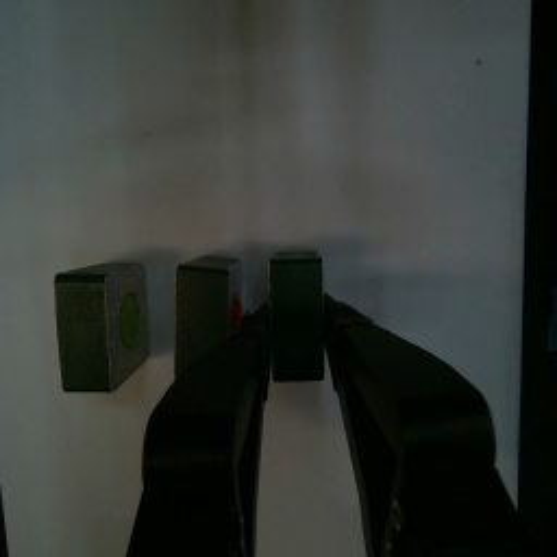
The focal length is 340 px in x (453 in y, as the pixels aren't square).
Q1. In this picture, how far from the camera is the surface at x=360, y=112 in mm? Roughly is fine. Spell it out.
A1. One hundred sixty-one millimetres

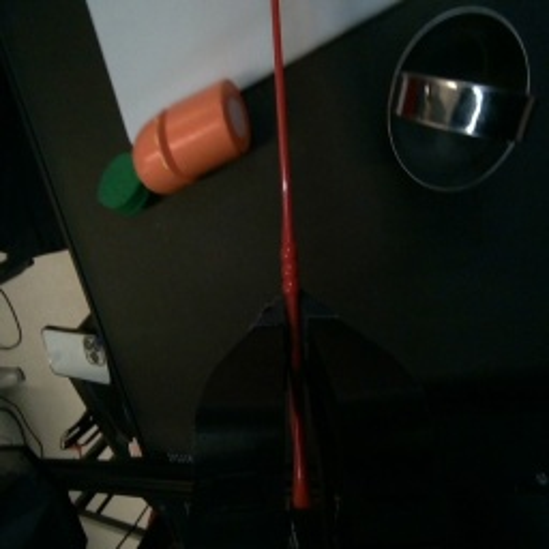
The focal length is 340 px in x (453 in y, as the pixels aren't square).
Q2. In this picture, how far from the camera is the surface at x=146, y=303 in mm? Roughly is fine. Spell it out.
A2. Two hundred eighty-four millimetres

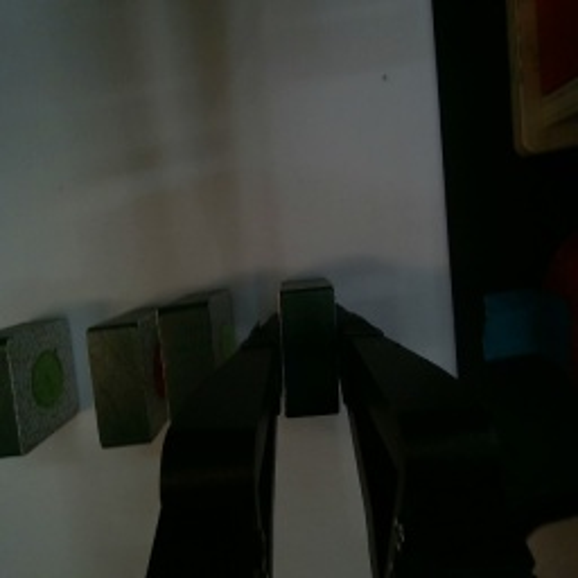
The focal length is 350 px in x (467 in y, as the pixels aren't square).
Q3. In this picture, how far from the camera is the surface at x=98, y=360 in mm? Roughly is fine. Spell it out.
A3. One hundred forty millimetres

